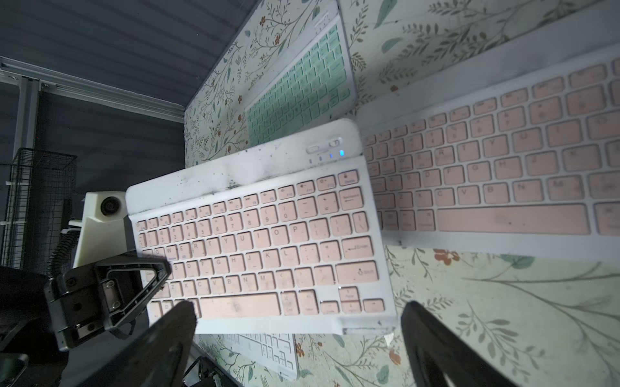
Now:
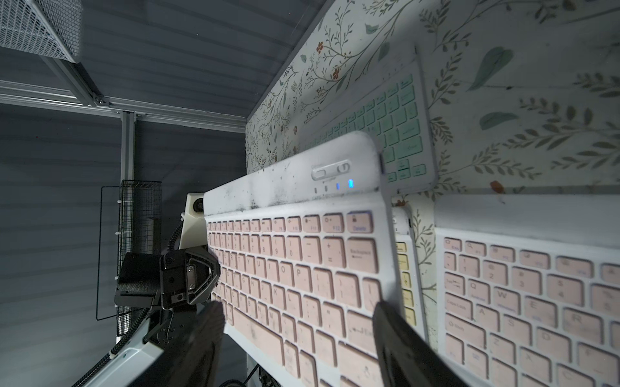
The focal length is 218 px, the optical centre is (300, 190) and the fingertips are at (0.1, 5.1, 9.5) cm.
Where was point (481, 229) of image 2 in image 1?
[386, 119]
